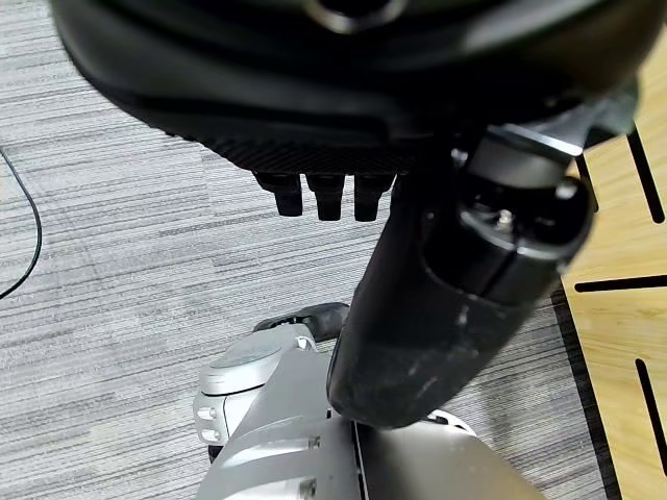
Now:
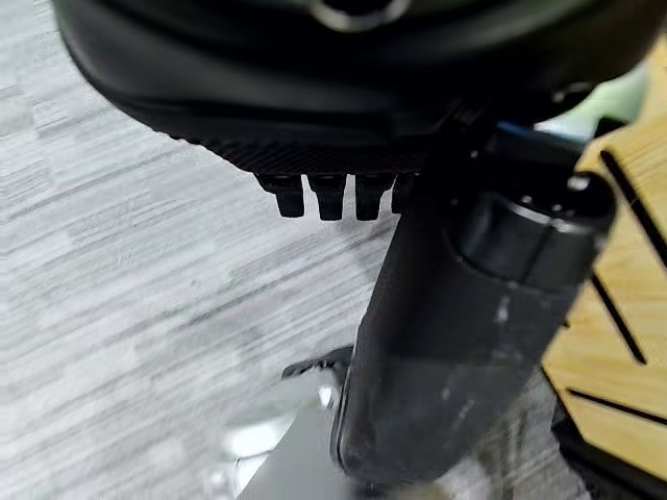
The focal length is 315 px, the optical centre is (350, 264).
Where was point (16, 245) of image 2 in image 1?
[154, 259]
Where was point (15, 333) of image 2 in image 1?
[136, 347]
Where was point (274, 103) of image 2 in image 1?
on the gripper
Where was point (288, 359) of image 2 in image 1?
hidden
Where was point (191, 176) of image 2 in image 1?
[328, 231]
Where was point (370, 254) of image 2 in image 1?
hidden
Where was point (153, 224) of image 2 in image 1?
[286, 270]
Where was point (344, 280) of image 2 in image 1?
hidden
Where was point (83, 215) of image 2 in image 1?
[225, 246]
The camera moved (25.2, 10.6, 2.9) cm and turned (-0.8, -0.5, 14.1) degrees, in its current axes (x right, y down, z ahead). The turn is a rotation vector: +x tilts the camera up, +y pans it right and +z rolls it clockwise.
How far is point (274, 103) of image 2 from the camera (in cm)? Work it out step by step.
In image 1: it moves with the camera, so can't triangulate
Depth by eye ≈ 5.1 cm
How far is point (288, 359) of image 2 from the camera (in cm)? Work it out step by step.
In image 1: hidden, so can't triangulate
Depth by eye ≈ 57.4 cm
